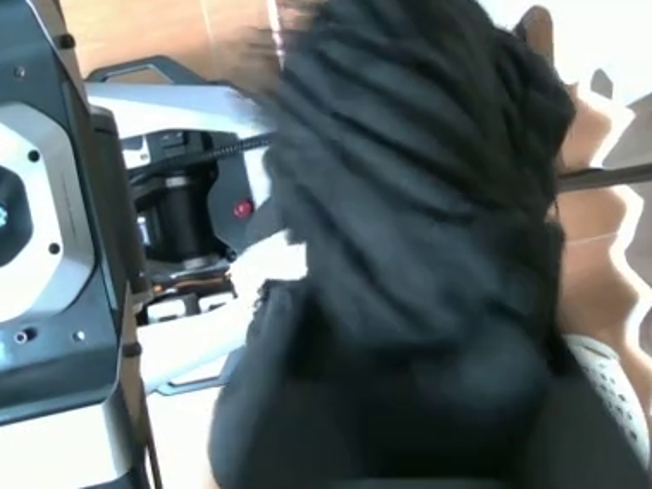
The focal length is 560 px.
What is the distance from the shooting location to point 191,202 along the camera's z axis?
1.039 m

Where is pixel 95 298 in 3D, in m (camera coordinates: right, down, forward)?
(-0.154, 0.036, 0.384)

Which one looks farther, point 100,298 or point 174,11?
point 174,11

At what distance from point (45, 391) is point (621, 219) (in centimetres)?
116.0

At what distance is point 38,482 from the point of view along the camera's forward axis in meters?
0.359

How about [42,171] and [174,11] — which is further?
[174,11]

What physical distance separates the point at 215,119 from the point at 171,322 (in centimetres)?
36.6

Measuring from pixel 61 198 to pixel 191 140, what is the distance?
661mm

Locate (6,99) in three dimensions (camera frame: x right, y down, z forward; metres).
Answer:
(-0.214, -0.098, 0.381)

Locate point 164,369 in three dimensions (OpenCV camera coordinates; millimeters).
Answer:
(-282, 217, 996)

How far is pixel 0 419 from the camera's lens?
364 millimetres

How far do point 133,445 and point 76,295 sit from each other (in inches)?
4.13

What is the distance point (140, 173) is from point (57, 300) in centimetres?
69.8

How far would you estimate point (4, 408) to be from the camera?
0.367 meters

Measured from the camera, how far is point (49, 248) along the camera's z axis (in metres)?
0.373

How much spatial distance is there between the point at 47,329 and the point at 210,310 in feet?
2.079

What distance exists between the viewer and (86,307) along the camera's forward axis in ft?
1.258

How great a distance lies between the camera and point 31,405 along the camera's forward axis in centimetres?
36.5

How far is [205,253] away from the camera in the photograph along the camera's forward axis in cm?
105.8

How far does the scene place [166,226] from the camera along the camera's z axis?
1.050 metres
